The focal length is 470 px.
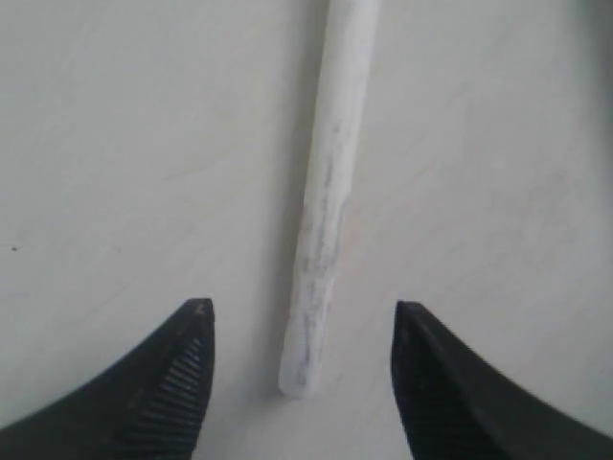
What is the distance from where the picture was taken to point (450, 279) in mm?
159

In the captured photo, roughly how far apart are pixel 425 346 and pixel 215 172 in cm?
8.6

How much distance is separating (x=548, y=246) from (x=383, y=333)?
0.201 ft

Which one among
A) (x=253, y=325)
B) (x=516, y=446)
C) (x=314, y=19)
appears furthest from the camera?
(x=253, y=325)

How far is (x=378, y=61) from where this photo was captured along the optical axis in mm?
140

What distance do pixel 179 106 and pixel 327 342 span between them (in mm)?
93

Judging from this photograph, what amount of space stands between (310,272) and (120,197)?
66mm

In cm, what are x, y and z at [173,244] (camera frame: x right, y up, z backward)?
(-4.3, -1.2, -15.6)

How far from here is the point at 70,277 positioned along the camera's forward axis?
0.159 meters

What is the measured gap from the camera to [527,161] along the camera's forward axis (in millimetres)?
148

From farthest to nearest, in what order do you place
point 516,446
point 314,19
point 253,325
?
point 253,325, point 314,19, point 516,446

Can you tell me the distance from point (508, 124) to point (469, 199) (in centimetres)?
2.6

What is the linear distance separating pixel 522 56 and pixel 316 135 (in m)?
0.064

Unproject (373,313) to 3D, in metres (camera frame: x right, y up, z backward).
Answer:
(0.024, -0.036, -0.162)

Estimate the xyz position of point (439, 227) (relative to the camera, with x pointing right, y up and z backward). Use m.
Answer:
(0.044, -0.006, -0.154)

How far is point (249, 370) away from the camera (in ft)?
0.552

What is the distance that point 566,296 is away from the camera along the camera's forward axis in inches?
6.31

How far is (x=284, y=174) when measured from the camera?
0.149m

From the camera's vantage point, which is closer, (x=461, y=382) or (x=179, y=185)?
(x=461, y=382)

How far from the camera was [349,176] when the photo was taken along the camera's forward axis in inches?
5.59

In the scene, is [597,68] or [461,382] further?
[597,68]

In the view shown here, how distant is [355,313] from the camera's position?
0.163m

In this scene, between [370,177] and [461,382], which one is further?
[370,177]
